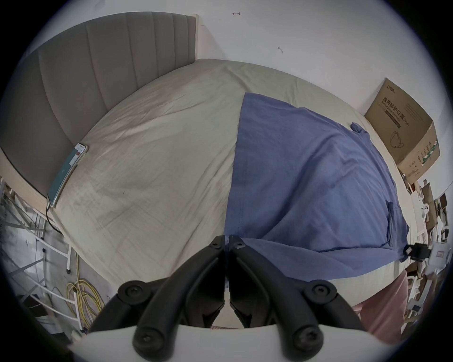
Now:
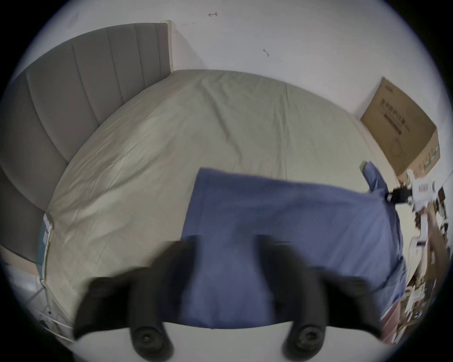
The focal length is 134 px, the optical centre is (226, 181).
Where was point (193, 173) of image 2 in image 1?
[232, 110]
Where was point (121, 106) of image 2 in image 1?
[157, 78]
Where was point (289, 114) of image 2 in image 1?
[297, 95]
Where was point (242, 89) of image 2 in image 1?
[260, 76]
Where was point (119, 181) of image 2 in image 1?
[172, 111]
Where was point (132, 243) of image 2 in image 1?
[185, 141]
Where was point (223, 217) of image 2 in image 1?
[255, 131]
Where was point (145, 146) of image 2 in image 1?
[192, 96]
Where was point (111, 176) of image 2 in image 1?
[163, 109]
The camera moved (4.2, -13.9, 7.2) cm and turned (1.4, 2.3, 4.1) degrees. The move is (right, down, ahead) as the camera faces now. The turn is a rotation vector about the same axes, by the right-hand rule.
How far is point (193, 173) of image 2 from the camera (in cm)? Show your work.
Match in image 1: (232, 110)
Lens distortion: too large to triangulate
Estimated depth ≈ 20.6 cm
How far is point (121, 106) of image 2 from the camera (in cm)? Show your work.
Match in image 1: (157, 78)
Lens distortion: too large to triangulate
Estimated depth ≈ 34.3 cm
